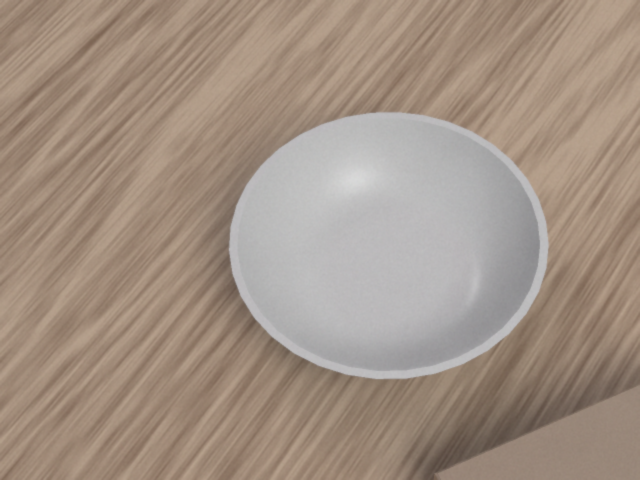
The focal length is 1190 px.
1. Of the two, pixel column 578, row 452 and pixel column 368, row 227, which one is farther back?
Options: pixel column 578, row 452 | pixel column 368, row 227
pixel column 368, row 227
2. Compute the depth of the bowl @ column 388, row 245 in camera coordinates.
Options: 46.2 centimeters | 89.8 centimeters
46.2 centimeters
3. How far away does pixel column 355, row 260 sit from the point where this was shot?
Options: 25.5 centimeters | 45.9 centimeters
45.9 centimeters
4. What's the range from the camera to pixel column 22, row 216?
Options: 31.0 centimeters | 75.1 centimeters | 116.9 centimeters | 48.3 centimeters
48.3 centimeters
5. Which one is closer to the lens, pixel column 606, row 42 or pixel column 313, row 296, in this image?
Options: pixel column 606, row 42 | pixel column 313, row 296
pixel column 313, row 296
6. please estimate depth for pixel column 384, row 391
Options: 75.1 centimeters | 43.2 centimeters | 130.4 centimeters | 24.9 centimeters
43.2 centimeters
